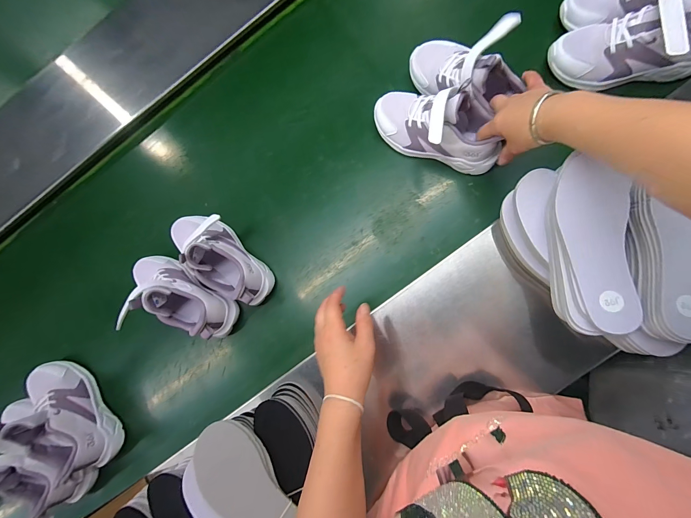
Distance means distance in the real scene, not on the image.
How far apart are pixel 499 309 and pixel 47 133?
3.047ft

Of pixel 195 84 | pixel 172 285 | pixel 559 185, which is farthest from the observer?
pixel 195 84

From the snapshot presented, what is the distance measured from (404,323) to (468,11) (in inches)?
22.26

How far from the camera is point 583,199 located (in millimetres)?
329

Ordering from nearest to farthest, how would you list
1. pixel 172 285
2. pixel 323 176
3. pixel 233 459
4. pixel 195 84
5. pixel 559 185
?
pixel 559 185, pixel 233 459, pixel 172 285, pixel 323 176, pixel 195 84

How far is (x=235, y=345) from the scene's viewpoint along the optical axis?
1.736 ft

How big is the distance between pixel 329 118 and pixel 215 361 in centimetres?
47.8

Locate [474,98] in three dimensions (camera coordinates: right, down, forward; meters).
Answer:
(0.182, -0.227, 0.419)

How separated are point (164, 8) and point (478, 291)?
781 mm

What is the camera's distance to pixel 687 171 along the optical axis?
0.214 m

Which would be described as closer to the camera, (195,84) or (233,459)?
(233,459)

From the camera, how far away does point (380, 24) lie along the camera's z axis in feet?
1.789

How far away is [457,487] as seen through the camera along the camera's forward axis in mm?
223

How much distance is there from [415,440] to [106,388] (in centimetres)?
56.2

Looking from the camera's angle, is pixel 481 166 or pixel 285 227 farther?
pixel 285 227

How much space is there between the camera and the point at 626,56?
1.404 ft

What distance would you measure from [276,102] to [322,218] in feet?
0.795

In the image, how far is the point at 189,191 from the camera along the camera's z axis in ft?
1.866

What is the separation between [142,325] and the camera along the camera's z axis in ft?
1.782

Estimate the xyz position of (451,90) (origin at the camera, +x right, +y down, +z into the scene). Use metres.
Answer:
(0.142, -0.226, 0.396)

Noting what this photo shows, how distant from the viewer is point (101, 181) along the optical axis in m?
0.598

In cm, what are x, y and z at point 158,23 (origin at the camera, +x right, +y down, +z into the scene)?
(-36.9, -46.6, 58.5)
